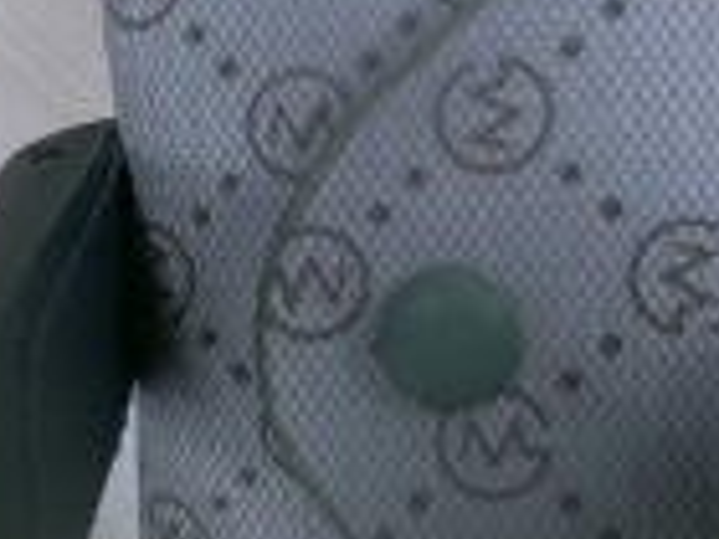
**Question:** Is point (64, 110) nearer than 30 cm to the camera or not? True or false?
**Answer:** True.

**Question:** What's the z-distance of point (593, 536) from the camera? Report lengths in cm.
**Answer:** 8.4 cm.

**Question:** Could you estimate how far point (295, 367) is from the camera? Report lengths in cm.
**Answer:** 8.4 cm.

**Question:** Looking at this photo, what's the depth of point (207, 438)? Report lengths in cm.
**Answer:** 8.9 cm.

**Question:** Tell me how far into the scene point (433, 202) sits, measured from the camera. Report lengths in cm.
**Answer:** 7.9 cm.

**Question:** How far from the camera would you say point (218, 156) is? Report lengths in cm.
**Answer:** 8.4 cm.

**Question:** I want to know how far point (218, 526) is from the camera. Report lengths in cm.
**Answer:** 9.0 cm.

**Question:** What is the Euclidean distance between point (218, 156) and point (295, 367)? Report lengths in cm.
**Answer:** 1.7 cm.

